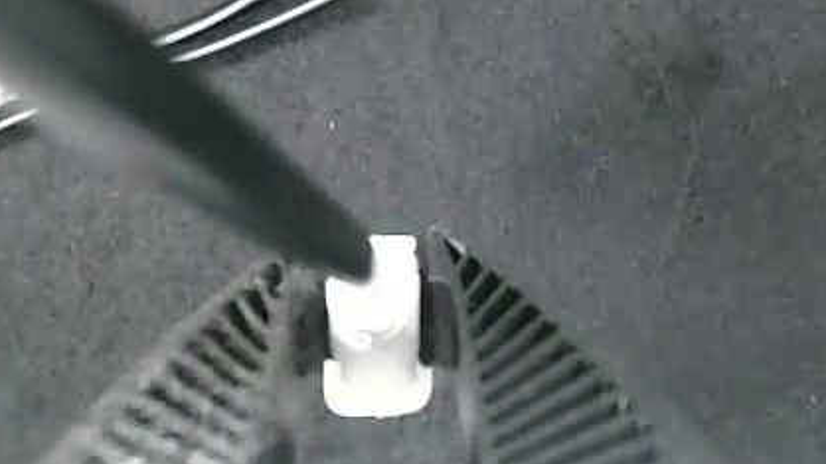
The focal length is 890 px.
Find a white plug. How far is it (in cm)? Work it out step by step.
Position in the image: (372, 344)
Opposite edges: (329, 326), (419, 326)
Apparent span = 419 - 329 = 90 px
True span ≈ 1.2 cm
Depth = focal length × true span / apparent span = 890 × 1.2 / 90 = 11.9 cm
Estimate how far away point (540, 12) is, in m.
0.187
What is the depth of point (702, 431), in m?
0.170
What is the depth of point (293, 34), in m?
0.196
